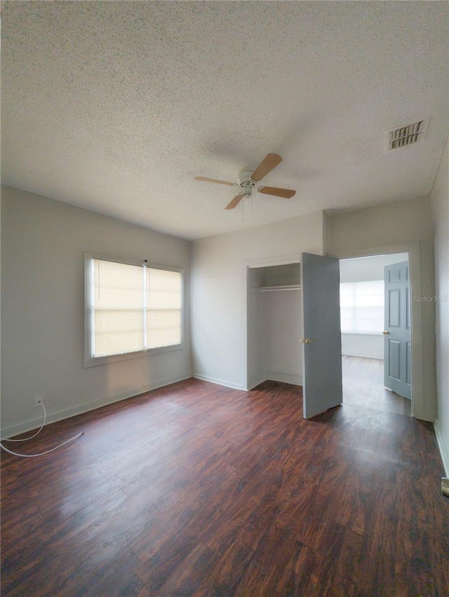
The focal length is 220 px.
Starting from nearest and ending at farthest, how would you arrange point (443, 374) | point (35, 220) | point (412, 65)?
point (412, 65), point (443, 374), point (35, 220)

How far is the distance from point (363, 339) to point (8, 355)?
781 centimetres

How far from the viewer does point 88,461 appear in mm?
2137

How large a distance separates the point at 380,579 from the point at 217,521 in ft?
3.09

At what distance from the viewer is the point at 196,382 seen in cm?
436

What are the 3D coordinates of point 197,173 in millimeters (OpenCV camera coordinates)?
(-288, -1329, 2381)

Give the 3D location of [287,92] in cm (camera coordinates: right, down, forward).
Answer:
(42, -136, 147)

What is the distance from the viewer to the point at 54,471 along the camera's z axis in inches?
79.0

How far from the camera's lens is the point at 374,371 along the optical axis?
5059 mm

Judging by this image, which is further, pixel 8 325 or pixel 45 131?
pixel 8 325

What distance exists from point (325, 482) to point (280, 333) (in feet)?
8.83

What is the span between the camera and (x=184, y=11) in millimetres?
1064

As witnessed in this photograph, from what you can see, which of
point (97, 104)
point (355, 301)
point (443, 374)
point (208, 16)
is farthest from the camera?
point (355, 301)

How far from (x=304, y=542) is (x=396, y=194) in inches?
142

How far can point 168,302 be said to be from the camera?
4.37 meters

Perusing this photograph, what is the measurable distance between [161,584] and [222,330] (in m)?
3.22

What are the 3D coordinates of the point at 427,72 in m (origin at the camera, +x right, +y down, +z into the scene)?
(1.21, -1.34, 1.33)

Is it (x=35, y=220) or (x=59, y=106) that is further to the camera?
(x=35, y=220)

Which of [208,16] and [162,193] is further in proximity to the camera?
[162,193]

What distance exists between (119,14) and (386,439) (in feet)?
12.9

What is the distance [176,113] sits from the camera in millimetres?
1634

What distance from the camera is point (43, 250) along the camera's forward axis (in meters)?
2.83

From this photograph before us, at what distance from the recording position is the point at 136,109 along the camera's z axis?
5.23 ft
